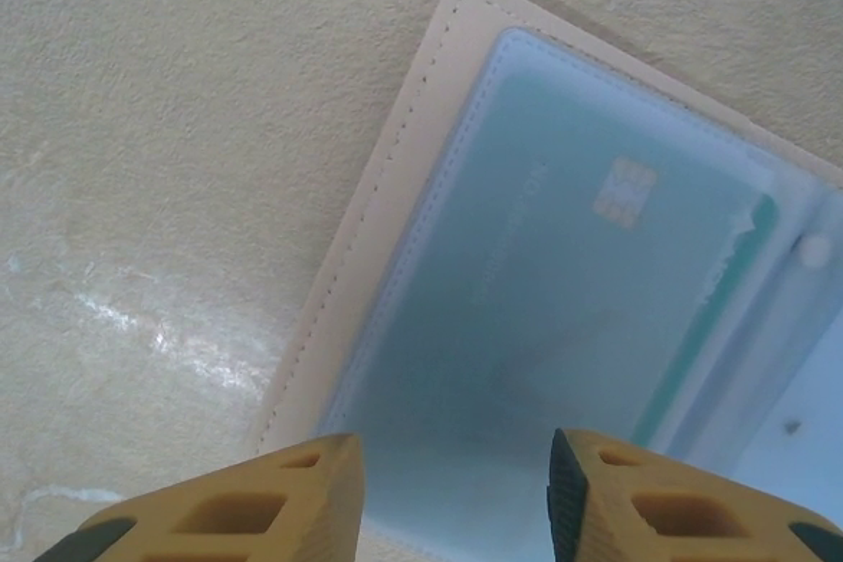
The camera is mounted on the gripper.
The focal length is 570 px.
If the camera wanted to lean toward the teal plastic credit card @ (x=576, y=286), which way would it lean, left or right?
right
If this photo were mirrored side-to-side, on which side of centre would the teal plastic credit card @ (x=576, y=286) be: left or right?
left
